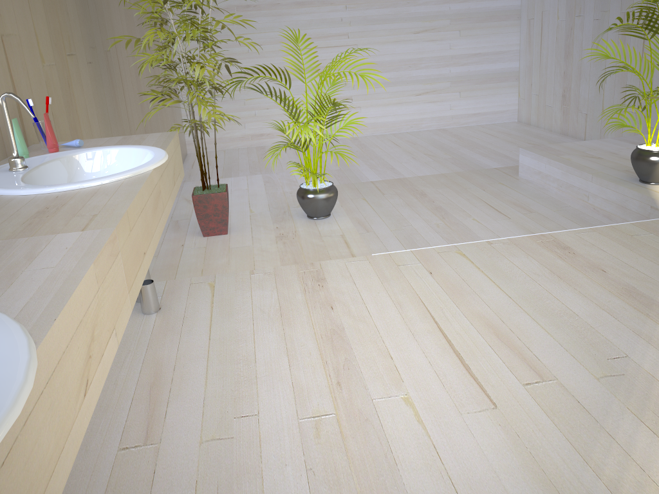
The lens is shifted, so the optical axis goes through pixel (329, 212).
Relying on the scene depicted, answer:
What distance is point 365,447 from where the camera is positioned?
5.15 feet

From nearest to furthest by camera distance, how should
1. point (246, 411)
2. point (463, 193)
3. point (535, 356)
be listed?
point (246, 411) → point (535, 356) → point (463, 193)

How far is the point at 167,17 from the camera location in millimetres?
6875

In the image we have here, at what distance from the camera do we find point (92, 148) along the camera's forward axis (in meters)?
1.87

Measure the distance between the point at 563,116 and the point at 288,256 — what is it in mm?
5105

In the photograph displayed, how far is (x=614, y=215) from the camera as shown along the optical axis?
386 cm

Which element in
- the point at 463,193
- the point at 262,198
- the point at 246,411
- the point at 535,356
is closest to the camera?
the point at 246,411

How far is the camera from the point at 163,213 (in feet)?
5.36

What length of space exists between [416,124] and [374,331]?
5.96 metres

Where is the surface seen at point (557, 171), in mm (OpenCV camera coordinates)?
(1808, -328, 4515)

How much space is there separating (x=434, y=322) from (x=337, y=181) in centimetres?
335

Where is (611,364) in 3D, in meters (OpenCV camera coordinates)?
(0.92, 0.50, 1.86)

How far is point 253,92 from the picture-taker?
7335mm

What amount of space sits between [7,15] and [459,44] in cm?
642

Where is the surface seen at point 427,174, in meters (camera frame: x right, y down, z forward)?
(0.94, -0.37, 5.47)

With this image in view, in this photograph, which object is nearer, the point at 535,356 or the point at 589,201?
the point at 535,356

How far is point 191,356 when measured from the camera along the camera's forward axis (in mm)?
2091

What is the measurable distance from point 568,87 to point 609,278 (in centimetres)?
481

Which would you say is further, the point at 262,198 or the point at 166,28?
the point at 166,28

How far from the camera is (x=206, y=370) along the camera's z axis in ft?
6.55

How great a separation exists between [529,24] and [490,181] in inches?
132

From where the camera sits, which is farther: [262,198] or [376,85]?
[376,85]

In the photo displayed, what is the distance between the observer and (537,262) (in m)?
2.68
